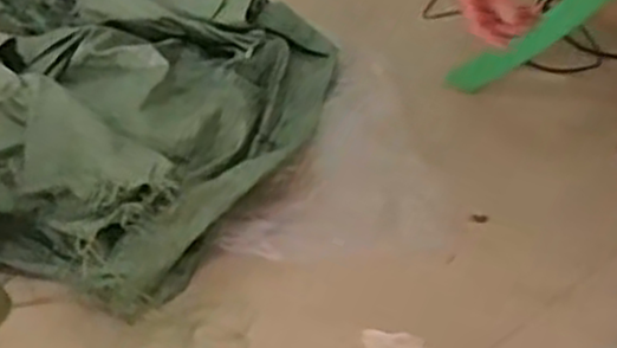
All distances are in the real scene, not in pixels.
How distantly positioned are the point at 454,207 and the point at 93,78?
0.52 metres

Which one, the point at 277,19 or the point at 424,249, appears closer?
the point at 424,249

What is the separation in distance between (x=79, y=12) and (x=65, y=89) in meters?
0.30

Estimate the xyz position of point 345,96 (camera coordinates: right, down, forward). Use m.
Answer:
(0.056, -0.116, 1.388)

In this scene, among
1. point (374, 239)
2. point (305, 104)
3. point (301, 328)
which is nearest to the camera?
point (301, 328)

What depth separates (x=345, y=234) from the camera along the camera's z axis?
47.18 inches

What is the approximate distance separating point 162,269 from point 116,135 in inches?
7.53

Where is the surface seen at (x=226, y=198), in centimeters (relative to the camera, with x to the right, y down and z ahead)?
(-10.5, 3.1, 117.7)

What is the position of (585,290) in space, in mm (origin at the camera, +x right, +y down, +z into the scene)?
(337, 142, 1140)

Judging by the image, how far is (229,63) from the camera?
136.7cm

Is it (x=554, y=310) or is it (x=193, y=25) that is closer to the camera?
(x=554, y=310)

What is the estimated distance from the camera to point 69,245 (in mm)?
1137

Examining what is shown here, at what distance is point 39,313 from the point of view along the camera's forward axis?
3.764 feet

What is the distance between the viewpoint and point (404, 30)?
1412 mm

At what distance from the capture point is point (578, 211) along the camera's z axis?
4.052 feet

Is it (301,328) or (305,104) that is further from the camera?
(305,104)

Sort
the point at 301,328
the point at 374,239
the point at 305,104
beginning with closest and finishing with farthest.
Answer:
1. the point at 301,328
2. the point at 374,239
3. the point at 305,104

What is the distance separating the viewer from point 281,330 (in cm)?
108.7

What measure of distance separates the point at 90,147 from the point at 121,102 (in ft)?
0.30

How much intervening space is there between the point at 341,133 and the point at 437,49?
21.7cm

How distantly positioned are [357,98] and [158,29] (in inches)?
12.72

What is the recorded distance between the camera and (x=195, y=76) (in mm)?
1360

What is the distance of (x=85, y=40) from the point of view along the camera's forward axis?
130.0 centimetres
